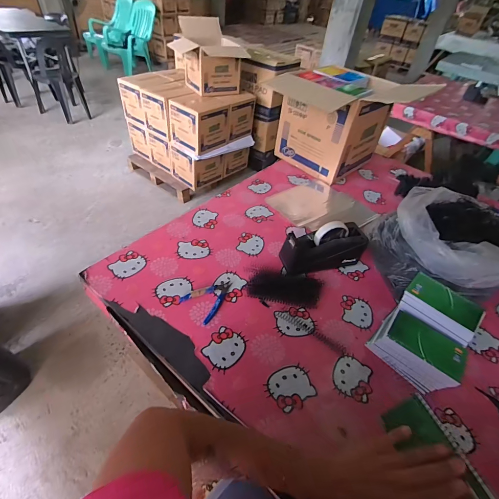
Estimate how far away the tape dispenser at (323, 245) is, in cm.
72.4
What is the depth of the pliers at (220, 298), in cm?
64.8
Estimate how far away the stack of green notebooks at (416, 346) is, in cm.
56.5
